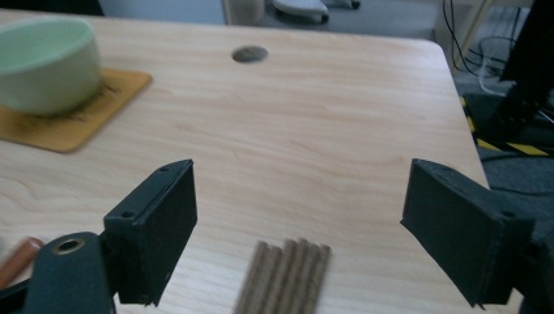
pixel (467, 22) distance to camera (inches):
48.8
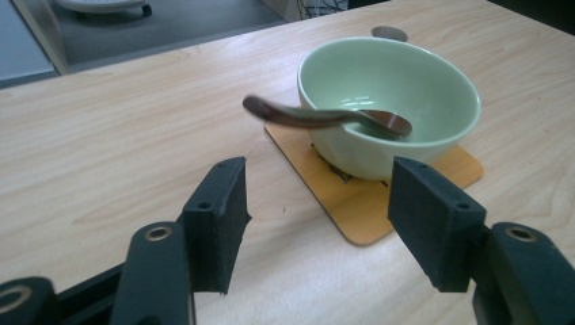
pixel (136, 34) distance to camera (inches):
59.3
